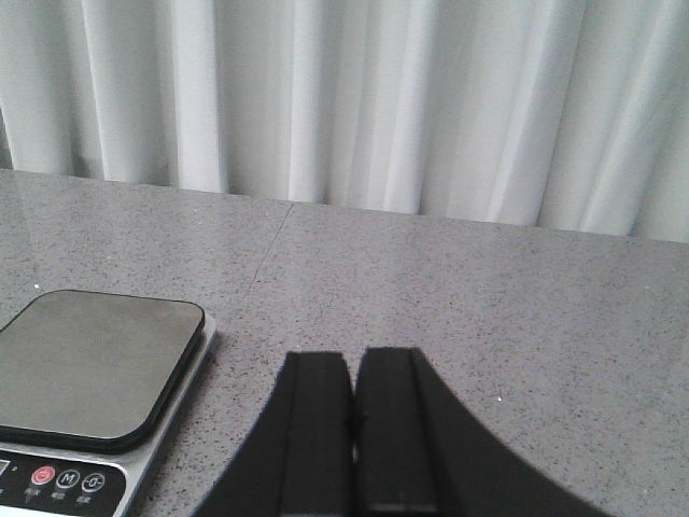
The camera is 28.7 cm above the table.
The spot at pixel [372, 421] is 22.1 cm above the table.
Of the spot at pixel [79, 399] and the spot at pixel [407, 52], the spot at pixel [79, 399] is lower.
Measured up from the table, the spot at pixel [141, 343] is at 3.6 cm.
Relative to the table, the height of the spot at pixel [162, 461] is 0.0 cm.
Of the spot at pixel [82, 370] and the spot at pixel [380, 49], the spot at pixel [380, 49] is higher.
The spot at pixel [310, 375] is 21.9 cm above the table.
